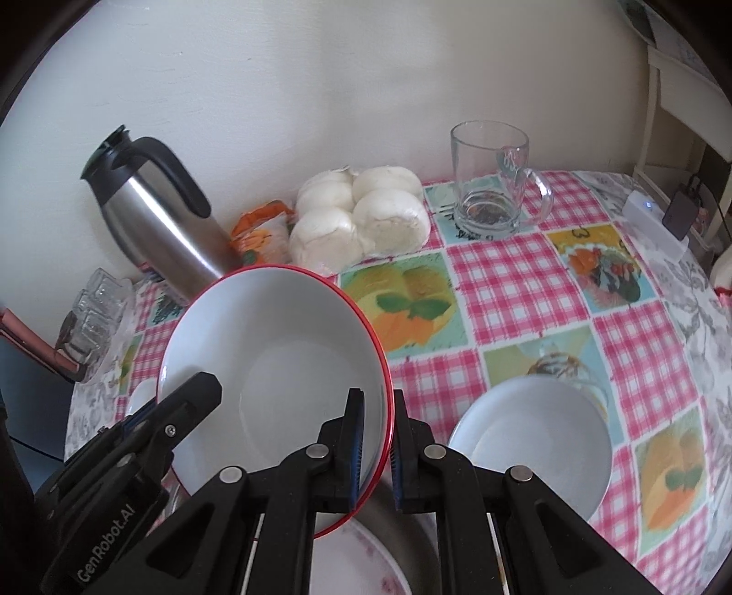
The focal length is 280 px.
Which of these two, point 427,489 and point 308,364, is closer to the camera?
point 427,489

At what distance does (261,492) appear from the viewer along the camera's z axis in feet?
0.211

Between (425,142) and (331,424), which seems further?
(425,142)

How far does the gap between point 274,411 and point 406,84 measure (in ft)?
1.302

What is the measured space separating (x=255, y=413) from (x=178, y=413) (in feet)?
0.194

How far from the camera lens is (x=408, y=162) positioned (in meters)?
0.375

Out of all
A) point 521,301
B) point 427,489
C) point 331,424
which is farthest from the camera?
point 521,301

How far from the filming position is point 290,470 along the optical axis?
6.9 cm

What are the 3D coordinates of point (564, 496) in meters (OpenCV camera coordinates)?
(0.130, 0.117, 0.129)

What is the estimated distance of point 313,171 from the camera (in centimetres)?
37.6

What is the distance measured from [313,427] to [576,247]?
0.322 metres

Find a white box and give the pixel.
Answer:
(650, 224)

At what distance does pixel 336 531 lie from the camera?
0.149m

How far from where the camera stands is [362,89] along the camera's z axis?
27.5 centimetres

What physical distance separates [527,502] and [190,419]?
0.130m

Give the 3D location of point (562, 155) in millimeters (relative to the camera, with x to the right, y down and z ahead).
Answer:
(328, -286, 335)

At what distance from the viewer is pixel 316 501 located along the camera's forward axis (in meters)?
0.065

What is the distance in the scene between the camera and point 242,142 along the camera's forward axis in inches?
12.42

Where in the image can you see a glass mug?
(494, 179)

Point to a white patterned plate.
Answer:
[362, 563]
